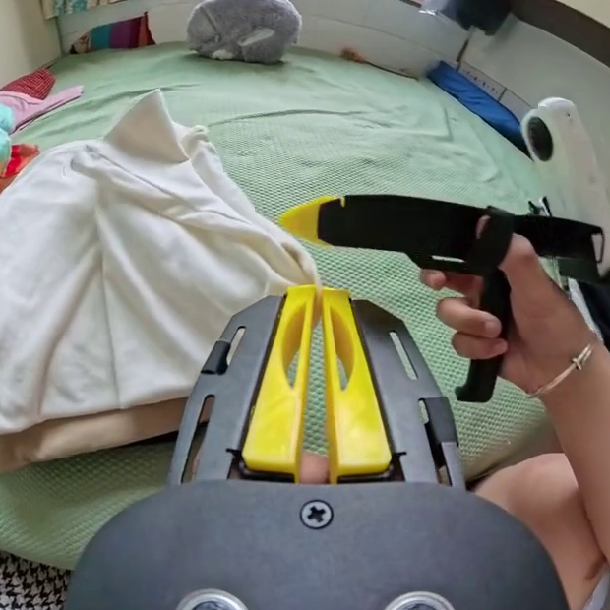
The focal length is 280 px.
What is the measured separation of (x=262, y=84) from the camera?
690 mm

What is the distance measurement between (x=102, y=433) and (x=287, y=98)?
0.829 metres

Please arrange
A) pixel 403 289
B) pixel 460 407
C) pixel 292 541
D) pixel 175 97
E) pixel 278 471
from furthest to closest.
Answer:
pixel 175 97
pixel 403 289
pixel 460 407
pixel 278 471
pixel 292 541

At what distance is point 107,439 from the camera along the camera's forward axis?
0.181 m

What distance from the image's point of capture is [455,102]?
41.82 inches

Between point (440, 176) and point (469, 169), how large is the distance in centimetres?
15.5

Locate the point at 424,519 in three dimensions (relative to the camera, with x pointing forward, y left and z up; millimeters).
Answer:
(43, -24, -45)

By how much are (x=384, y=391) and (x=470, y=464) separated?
1.047 feet

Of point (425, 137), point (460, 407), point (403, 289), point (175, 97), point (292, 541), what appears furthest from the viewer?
point (425, 137)

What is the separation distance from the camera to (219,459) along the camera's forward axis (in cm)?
6.2

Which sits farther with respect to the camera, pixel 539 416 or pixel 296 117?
pixel 296 117

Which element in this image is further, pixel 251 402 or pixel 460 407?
pixel 460 407

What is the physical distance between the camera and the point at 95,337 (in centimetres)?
21.0

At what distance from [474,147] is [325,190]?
67.9 cm

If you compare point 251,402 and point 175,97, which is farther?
point 175,97

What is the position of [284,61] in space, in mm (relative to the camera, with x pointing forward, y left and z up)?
(901, 103, 1025)

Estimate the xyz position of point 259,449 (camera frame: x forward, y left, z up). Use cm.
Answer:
(6.5, 1.2, -3.7)

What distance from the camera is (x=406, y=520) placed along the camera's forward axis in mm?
44

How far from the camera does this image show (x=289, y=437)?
0.223ft

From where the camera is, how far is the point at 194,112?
50.8 cm

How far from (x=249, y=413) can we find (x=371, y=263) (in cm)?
33.1

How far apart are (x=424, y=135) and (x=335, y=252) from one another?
57.3cm

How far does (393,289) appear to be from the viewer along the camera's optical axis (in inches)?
14.09
